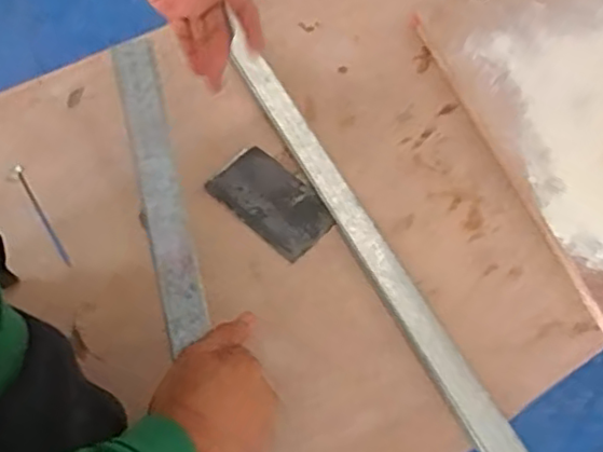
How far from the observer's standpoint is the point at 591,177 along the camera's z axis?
74.8 cm

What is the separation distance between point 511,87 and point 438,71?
9.0cm

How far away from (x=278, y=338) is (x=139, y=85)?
27.4 cm

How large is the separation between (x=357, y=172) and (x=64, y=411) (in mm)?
396

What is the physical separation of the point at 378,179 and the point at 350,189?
37mm

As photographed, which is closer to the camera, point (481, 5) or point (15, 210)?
point (15, 210)

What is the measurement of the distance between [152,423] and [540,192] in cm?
48.3

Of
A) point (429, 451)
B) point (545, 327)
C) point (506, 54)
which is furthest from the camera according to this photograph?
point (506, 54)

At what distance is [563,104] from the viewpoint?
2.598 feet

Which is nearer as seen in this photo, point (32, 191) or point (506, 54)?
point (32, 191)

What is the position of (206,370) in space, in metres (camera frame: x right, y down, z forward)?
(-0.075, 0.114, 0.538)

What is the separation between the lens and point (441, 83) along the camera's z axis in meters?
0.823

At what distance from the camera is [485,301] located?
701 millimetres

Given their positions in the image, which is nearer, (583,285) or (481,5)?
(583,285)

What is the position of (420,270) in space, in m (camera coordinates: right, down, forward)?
(0.124, 0.045, 0.709)

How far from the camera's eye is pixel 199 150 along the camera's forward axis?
75.3cm

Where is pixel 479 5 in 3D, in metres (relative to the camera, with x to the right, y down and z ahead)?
(0.231, -0.286, 0.863)

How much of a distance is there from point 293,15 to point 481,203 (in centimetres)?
34.3

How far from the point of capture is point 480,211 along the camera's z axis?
2.439 ft

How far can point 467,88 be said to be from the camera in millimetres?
813

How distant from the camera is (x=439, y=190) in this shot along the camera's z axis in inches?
29.80

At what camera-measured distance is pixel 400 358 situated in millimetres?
662

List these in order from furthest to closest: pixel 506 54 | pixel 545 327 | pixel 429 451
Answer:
pixel 506 54 > pixel 545 327 > pixel 429 451
